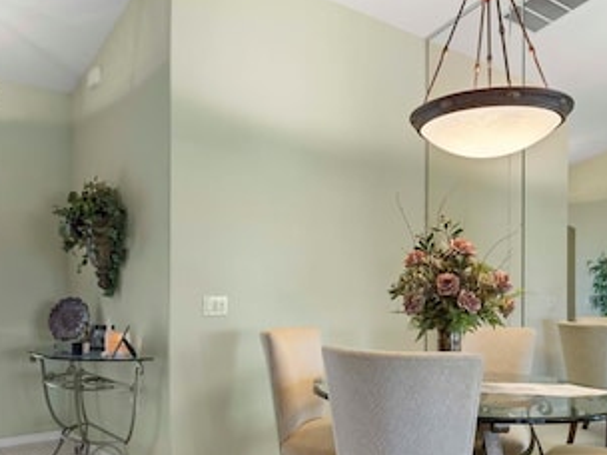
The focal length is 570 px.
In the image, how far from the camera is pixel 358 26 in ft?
14.6

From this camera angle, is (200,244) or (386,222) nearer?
(200,244)

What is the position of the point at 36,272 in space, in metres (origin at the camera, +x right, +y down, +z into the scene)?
(-2.21, 0.38, 4.60)

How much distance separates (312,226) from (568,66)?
2.19 m

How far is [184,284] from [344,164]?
1.55 metres

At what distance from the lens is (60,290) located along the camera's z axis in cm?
469

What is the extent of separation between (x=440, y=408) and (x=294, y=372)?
4.14 ft

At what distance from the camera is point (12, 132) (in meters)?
4.61

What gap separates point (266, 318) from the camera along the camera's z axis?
144 inches

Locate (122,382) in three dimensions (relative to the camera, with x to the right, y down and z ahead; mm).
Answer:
(-1238, 1063, 3741)

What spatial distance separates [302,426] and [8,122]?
345 cm

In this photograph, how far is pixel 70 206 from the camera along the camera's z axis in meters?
3.90

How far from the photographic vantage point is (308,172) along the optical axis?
401cm

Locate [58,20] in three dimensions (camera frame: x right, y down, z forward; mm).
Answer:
(-1705, -1409, 4080)

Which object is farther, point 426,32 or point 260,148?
point 426,32

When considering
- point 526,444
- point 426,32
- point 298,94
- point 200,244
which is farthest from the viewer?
point 426,32

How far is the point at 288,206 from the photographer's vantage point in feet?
12.7

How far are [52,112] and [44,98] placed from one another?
4.8 inches

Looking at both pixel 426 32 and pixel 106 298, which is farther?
pixel 426 32

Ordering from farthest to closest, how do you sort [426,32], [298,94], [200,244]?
[426,32], [298,94], [200,244]

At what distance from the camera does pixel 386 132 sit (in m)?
4.53

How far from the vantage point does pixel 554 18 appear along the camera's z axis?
4.29 m

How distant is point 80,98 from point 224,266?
88.0 inches
